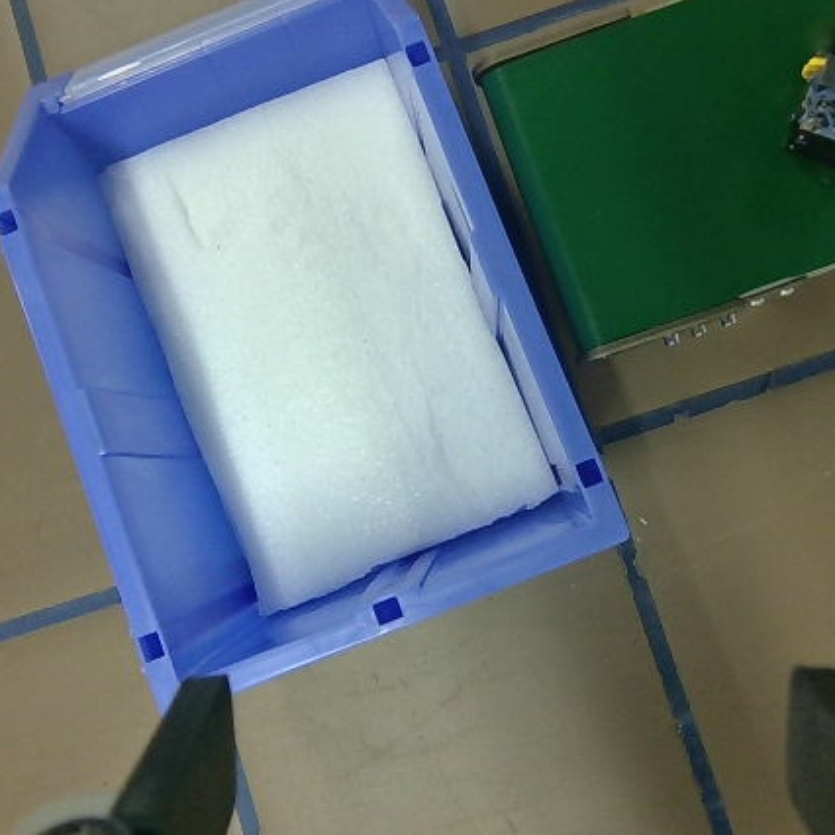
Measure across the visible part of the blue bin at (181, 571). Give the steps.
Real span ≈ 20.1 cm
Edges: (62, 416), (507, 242)
Span in the image = sqrt((507 - 62)^2 + (416 - 242)^2) = 478 px
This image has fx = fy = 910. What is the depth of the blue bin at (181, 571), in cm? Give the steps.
Depth = focal length * real span / span in the image = 910 * 20.1 / 478 = 38.3 cm
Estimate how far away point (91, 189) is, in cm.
47.9
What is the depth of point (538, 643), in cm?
48.6
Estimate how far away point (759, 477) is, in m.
0.488
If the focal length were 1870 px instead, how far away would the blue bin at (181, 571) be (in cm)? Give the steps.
Depth = focal length * real span / span in the image = 1870 * 20.1 / 478 = 78.6 cm
